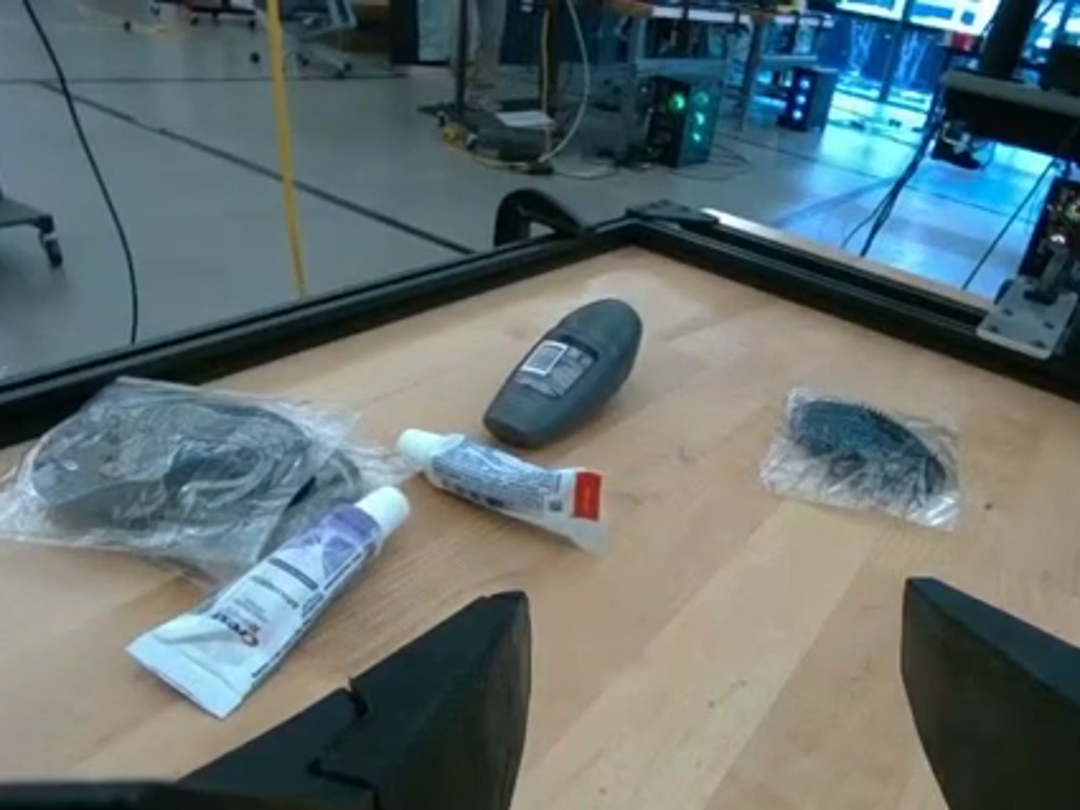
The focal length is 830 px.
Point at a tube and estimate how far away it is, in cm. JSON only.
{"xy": [212, 651], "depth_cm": 24.8}
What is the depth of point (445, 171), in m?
4.04
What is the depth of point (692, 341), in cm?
53.0
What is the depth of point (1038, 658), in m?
0.08
